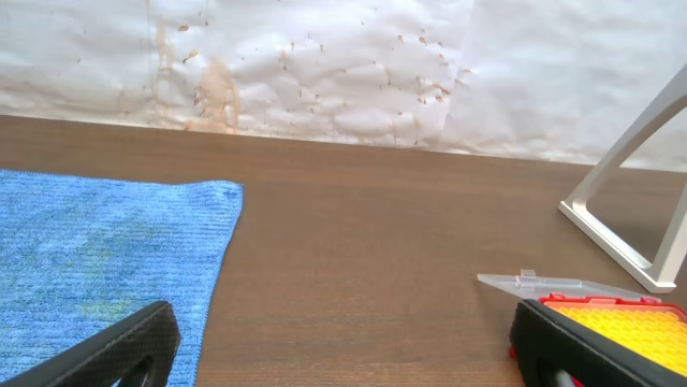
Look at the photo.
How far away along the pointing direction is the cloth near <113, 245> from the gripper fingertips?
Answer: About 7.5 inches
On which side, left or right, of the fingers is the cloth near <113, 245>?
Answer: Left
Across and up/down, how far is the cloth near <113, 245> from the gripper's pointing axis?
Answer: Left by 9.0 inches and down by 4.6 inches
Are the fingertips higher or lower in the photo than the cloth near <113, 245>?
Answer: Lower
